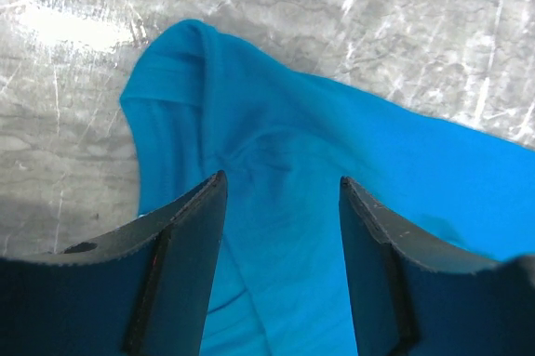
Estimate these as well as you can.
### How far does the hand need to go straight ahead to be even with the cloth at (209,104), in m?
0.072 metres

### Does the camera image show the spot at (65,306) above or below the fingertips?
below

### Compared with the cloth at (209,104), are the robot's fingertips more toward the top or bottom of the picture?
bottom

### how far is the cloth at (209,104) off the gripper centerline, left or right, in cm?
4.6 centimetres to the left

